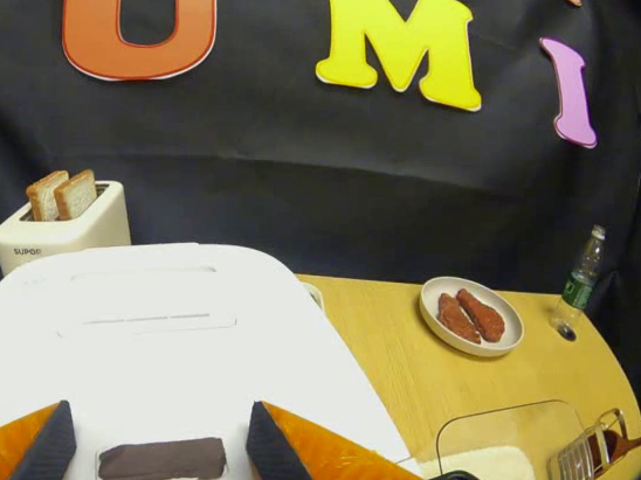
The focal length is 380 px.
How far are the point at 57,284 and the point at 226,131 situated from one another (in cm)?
48.1

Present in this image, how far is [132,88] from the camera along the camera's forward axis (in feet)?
1.712

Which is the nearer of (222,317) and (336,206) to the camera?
(222,317)

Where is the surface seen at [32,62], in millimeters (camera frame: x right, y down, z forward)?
(-451, -378, 434)

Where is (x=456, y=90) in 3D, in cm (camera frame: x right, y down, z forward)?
(31.1, -33.9, 67.9)

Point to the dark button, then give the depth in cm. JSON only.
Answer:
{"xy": [163, 461], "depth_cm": 11.0}

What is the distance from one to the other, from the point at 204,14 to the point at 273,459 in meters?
0.683

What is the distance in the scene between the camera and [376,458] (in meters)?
0.105

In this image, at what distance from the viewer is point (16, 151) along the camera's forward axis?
1.586ft

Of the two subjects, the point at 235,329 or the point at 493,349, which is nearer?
the point at 235,329

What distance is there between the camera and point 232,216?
664 mm

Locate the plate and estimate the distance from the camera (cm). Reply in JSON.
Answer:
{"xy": [440, 327], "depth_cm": 52.5}

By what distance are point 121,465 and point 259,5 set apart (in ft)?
2.345

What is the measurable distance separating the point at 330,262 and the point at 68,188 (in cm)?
51.8

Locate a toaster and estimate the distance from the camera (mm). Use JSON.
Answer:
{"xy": [59, 227], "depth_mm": 319}

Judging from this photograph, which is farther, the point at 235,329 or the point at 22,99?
the point at 22,99

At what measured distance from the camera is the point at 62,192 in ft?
1.118

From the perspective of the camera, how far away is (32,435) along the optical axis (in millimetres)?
82

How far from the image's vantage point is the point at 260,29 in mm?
553

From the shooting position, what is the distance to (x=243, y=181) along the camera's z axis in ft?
2.116
